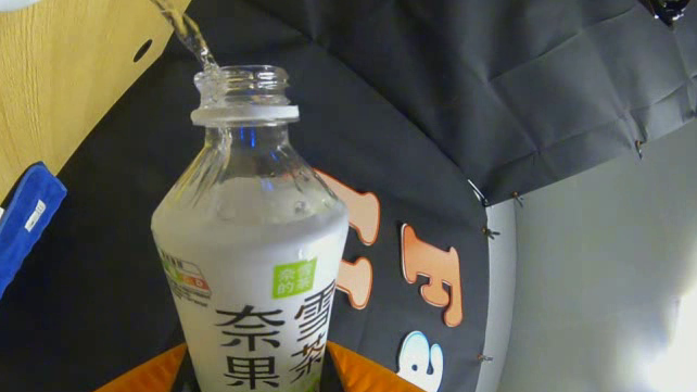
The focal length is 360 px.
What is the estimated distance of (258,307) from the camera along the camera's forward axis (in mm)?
81

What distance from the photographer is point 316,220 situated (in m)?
0.08

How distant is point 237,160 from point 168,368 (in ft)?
0.29

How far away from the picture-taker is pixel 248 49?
2.212ft

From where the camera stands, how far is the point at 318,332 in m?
0.10

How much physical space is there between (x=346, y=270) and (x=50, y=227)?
1.709 ft

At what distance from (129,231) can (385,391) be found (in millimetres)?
510

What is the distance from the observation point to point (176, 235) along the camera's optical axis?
0.247 feet

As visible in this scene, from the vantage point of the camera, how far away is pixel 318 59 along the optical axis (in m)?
0.77

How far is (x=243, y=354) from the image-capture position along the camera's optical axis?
0.09 meters

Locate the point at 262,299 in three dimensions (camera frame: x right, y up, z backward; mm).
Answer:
(-20, -29, -81)

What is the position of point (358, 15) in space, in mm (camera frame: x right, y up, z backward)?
(58, 533, -815)

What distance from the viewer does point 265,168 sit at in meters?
0.09

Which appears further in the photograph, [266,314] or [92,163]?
[92,163]

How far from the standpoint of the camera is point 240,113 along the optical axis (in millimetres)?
81

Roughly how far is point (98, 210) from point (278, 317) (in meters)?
0.52

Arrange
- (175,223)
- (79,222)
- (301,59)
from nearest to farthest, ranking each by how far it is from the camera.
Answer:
(175,223), (79,222), (301,59)

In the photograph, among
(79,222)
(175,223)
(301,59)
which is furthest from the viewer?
(301,59)

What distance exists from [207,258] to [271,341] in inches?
1.35

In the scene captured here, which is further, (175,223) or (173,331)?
(173,331)

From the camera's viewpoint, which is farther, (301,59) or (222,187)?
(301,59)

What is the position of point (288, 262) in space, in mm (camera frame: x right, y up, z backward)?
(-14, -18, -79)

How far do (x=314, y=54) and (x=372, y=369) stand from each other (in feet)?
2.61
